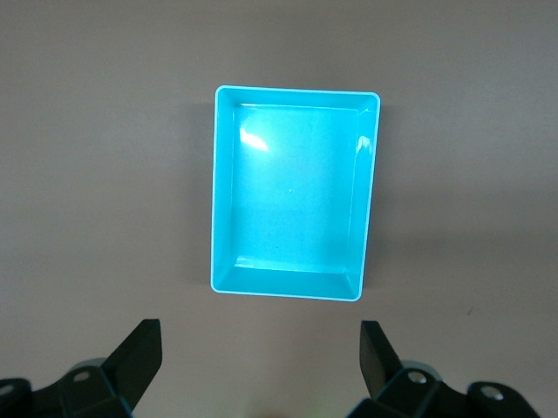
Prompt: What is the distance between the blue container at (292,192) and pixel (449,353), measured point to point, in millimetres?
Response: Approximately 439 millimetres.

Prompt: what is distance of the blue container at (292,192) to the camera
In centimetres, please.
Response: Approximately 61.2 centimetres.

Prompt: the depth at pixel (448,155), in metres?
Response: Approximately 0.594 metres.

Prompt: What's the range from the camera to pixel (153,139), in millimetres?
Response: Approximately 603 millimetres.

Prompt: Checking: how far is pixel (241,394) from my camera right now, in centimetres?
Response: Approximately 67.9 centimetres.

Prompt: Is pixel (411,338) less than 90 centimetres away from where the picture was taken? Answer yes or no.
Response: Yes.

